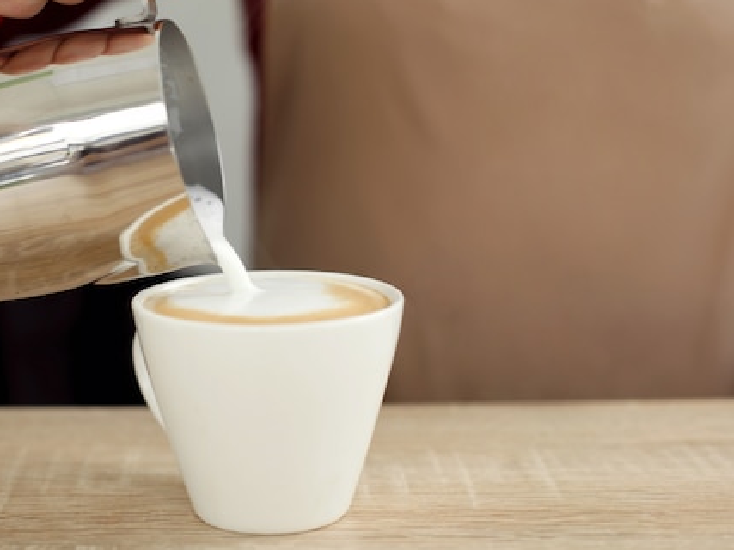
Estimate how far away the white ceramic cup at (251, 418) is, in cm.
57.9
